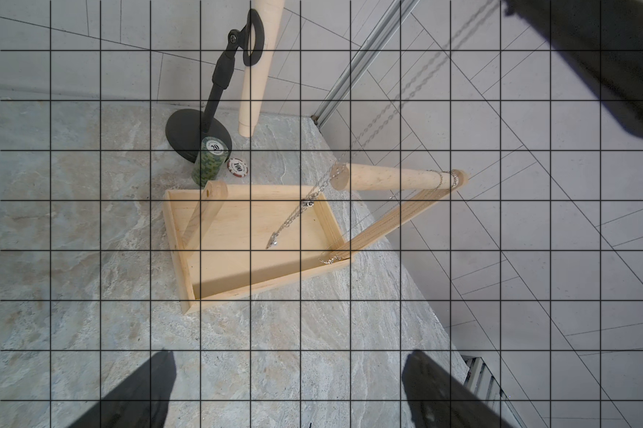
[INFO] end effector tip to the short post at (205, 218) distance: 18.3 cm
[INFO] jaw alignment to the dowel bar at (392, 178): Right: 8.5 cm, then up: 2.7 cm
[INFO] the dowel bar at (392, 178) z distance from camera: 19.9 cm
